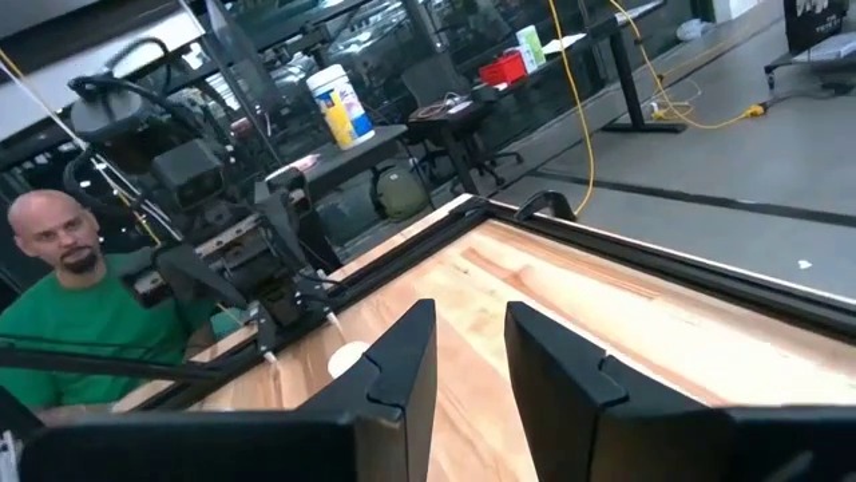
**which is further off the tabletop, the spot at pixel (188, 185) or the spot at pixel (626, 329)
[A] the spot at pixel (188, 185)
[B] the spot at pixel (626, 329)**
[A]

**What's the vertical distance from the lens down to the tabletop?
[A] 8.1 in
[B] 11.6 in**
[B]

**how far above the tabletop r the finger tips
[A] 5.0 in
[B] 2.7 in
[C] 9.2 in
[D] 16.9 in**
[C]

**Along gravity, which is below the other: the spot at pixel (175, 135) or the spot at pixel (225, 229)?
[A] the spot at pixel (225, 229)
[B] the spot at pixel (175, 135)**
[A]

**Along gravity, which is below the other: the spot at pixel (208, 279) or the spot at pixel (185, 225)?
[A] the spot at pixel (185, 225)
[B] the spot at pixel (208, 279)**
[B]

